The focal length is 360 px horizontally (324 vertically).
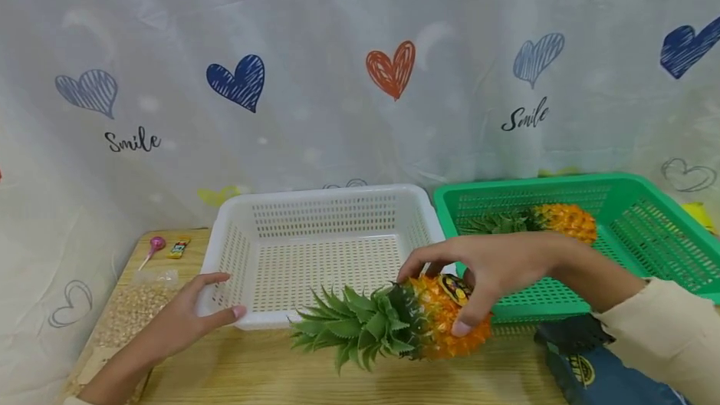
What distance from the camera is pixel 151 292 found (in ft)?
1.785

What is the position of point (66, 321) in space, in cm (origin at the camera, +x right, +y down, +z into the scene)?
(-43.2, 19.3, 49.0)

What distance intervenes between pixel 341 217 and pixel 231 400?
1.165 ft

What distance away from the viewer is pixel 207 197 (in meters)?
0.637

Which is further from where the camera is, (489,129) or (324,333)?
(489,129)

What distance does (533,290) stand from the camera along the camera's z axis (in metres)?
0.477

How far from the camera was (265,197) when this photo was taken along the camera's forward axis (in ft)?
2.055

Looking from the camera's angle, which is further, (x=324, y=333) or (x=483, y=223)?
(x=483, y=223)

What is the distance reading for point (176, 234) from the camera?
0.686 m

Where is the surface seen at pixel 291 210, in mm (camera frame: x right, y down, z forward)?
(-121, 17, 639)

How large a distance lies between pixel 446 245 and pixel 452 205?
0.882ft

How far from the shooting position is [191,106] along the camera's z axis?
0.507 metres

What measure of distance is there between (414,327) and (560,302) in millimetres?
238

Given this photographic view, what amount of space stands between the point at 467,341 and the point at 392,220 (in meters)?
0.330

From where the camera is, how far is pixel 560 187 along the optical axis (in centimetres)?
63.8

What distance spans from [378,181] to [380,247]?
130 millimetres

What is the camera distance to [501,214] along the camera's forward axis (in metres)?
0.611

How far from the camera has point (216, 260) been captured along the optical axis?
0.523m

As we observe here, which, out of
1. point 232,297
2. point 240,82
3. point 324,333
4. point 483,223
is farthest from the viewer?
point 483,223

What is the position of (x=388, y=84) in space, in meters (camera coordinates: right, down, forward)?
(0.037, -0.173, 0.501)

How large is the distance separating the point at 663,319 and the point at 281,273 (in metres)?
0.489

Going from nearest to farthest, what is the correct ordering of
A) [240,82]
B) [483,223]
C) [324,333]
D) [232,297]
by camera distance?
[324,333]
[240,82]
[232,297]
[483,223]

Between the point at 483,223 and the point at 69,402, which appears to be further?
the point at 483,223
